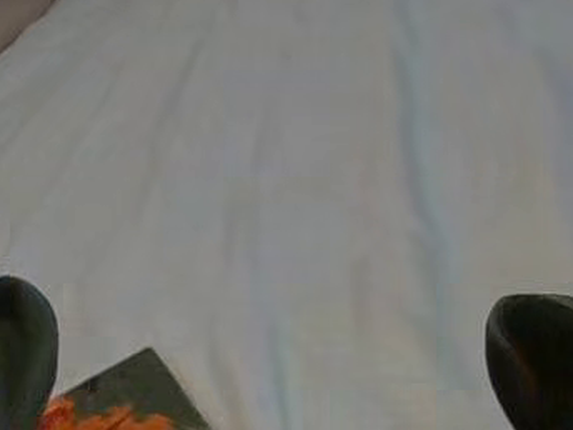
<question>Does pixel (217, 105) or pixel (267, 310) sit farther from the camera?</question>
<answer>pixel (217, 105)</answer>
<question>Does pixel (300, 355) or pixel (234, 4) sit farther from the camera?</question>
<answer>pixel (234, 4)</answer>
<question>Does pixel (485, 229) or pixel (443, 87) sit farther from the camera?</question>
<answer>pixel (443, 87)</answer>
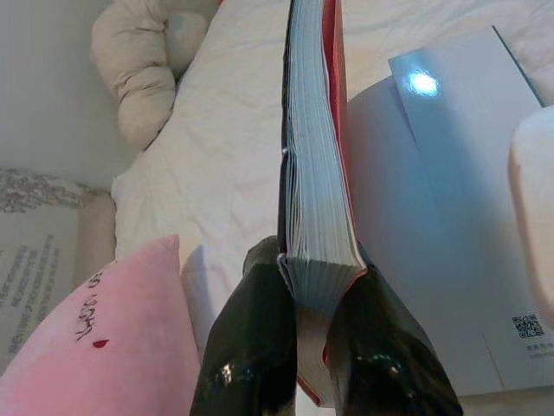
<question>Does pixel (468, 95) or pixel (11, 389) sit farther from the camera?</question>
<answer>pixel (11, 389)</answer>
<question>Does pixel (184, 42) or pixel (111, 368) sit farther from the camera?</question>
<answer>pixel (184, 42)</answer>
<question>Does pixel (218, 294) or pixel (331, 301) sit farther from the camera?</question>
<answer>pixel (218, 294)</answer>
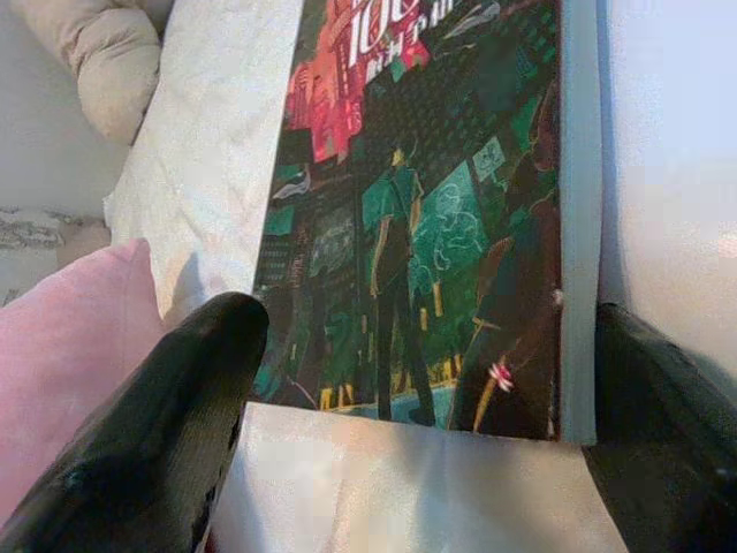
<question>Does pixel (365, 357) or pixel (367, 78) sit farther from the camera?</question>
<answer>pixel (367, 78)</answer>
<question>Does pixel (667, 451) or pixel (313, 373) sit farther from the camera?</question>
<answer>pixel (313, 373)</answer>
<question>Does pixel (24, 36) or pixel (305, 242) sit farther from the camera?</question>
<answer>pixel (24, 36)</answer>
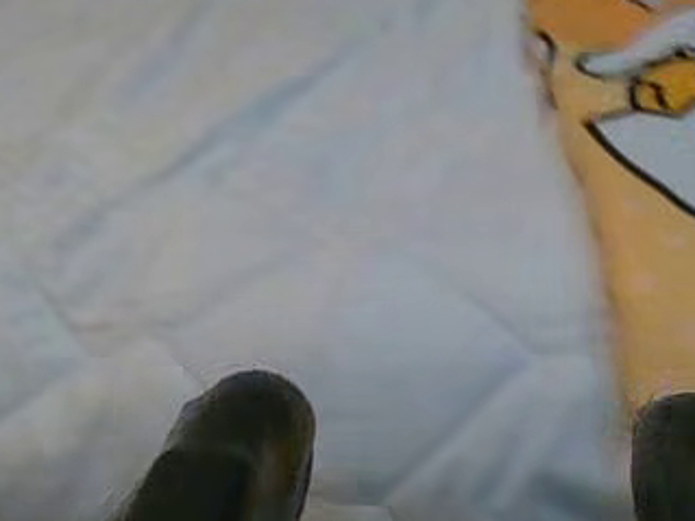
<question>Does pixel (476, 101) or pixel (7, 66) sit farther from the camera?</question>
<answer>pixel (7, 66)</answer>
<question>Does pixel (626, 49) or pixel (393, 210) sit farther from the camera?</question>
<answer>pixel (626, 49)</answer>
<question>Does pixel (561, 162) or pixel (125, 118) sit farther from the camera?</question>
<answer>pixel (125, 118)</answer>
